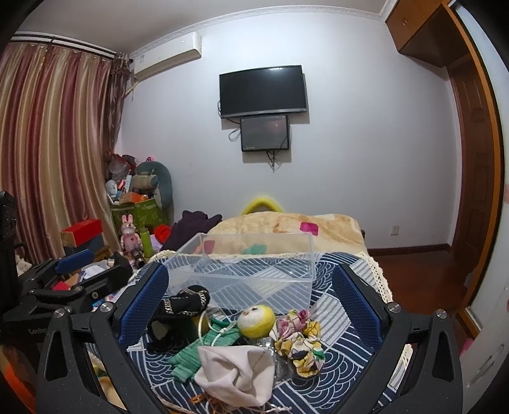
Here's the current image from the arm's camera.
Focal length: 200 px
Does the black pouch lie within pixel columns 0 to width / 2?
A. yes
B. no
A.
Sweeping across the image from its right edge, which of the black pouch or the television would the gripper draw level with first?
A. the television
B. the black pouch
A.
If the photo were a map with north at the top, would the black pouch be north of the television?
A. no
B. yes
A.
A time-of-flight sensor at the camera times light round trips. Which gives the shorter round trip: the black pouch or the television?
A. the black pouch
B. the television
A.
Would the television need a longer hook than the black pouch to pull it in to the camera?
A. yes
B. no
A.
